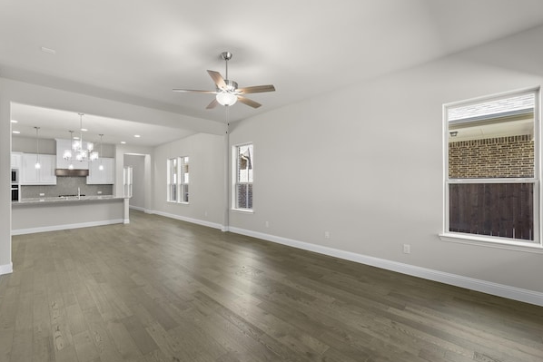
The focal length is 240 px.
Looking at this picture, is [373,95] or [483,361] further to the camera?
[373,95]

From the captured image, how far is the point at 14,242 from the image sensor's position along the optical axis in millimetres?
5085

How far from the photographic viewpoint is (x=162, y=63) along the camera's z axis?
10.5 feet

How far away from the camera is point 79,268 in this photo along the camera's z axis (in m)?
3.62

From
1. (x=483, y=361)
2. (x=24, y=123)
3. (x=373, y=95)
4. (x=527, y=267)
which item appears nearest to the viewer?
(x=483, y=361)

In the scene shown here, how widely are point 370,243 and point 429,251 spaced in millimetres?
795

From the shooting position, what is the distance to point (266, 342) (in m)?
1.95

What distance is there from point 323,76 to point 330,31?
1115mm

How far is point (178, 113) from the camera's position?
5.24m

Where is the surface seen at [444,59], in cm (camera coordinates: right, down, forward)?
(224, -158, 316)

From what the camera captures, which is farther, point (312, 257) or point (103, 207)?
point (103, 207)

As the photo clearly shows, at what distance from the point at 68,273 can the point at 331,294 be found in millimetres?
3708

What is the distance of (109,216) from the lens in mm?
7487

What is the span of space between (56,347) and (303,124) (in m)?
4.42

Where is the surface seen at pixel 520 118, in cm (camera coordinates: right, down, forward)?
(287, -72, 282)

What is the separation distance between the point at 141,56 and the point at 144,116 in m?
1.94

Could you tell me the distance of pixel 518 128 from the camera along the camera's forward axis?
111 inches

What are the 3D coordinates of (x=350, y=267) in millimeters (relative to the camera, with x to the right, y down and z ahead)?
(1232, 1343, 3740)

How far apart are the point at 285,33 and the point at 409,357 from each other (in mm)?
3163

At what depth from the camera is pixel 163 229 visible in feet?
21.6

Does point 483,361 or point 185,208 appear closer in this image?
point 483,361

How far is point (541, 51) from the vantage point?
2604mm

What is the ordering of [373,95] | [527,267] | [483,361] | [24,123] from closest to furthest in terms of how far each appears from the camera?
[483,361], [527,267], [373,95], [24,123]
